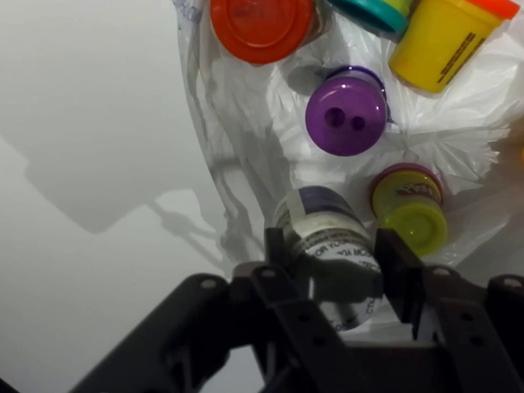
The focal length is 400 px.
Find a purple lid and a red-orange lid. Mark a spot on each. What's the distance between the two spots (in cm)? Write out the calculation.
Purple lid: at (347, 108), depth ≈ 21.9 cm
Red-orange lid: at (260, 26), depth ≈ 16.7 cm
Gap across the image ≈ 5.3 cm
Depth gap = 21.9 − 16.7 = 5.2 cm
Straight-line distance = √(gap across the image² + depth gap²) = √(5.3² + 5.2²) = 7.4 cm
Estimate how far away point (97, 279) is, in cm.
40.4
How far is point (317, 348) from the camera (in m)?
0.09
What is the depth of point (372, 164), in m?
0.28
